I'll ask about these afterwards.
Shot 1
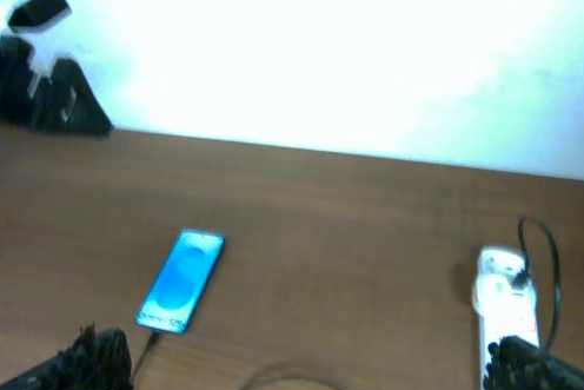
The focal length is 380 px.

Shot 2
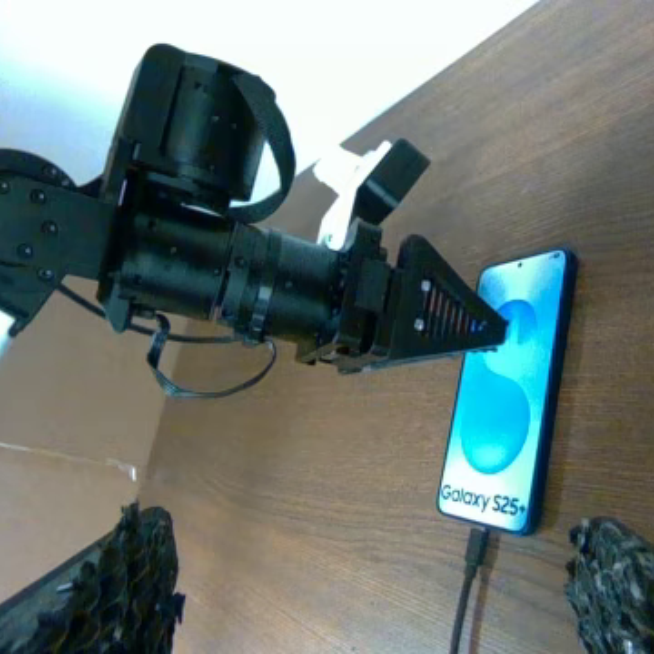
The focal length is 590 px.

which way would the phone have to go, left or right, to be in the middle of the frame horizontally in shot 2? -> left
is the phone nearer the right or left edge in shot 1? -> left
